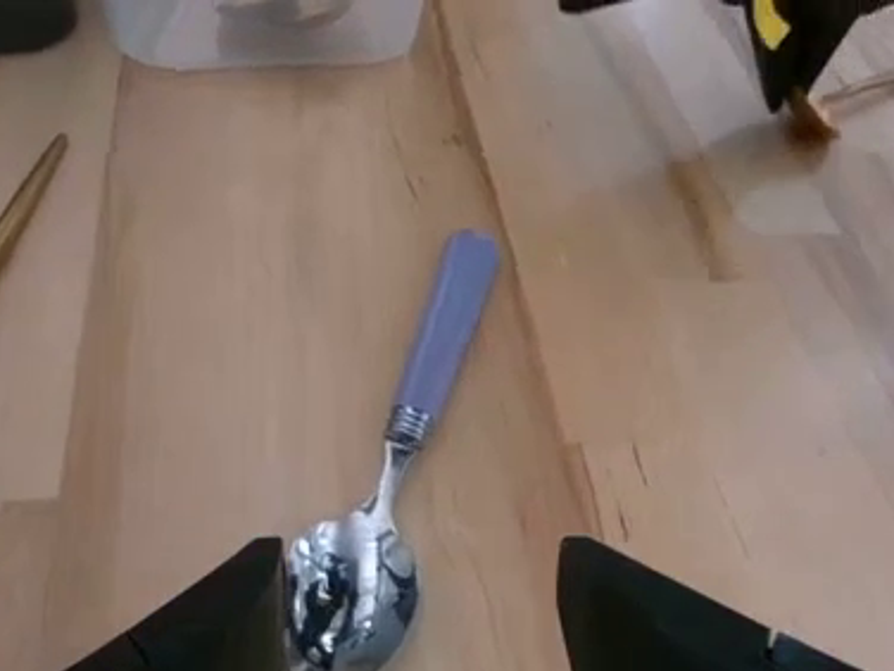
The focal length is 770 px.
**Question:** So in this frame, is the gripper off to the right or the left of the lavender handle at (469, 260)?
a: left
b: right
**Answer:** a

**Question:** Would moving the gripper ahead by 0.39m leave its fingertips short of the lavender handle at (469, 260)?
a: Yes
b: No
**Answer:** b

